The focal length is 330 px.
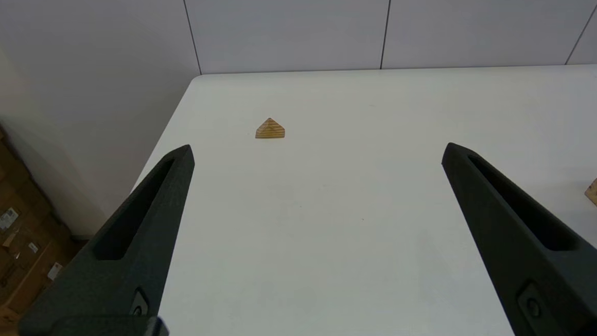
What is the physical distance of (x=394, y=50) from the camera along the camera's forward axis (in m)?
0.70

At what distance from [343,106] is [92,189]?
2.678ft

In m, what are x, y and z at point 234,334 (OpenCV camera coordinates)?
(-0.059, 0.156, 0.309)

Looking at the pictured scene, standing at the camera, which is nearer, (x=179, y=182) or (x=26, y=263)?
(x=179, y=182)

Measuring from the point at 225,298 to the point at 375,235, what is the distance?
18.3 cm

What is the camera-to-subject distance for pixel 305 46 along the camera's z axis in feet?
2.28

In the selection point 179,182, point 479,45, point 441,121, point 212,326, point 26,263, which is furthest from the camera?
point 26,263

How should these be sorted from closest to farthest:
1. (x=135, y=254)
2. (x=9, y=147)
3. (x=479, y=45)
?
(x=135, y=254)
(x=479, y=45)
(x=9, y=147)

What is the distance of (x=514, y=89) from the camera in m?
0.65

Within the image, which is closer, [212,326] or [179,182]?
[179,182]

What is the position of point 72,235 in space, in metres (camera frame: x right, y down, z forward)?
(-0.856, 0.258, 1.249)

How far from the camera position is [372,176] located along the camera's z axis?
0.47 metres

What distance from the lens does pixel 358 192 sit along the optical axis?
17.58 inches

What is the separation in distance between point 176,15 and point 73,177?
69.1 centimetres

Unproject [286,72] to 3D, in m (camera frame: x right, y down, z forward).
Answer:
(-0.025, -0.209, 0.727)

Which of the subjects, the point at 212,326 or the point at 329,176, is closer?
the point at 212,326

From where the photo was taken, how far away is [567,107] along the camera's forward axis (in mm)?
598

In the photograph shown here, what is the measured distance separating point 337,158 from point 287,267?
19.8 centimetres

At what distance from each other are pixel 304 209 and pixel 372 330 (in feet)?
0.54

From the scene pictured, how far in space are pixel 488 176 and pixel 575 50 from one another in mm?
848

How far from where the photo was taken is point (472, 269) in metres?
0.35

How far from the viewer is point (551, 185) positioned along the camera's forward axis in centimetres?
44.8

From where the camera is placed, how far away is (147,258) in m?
0.08
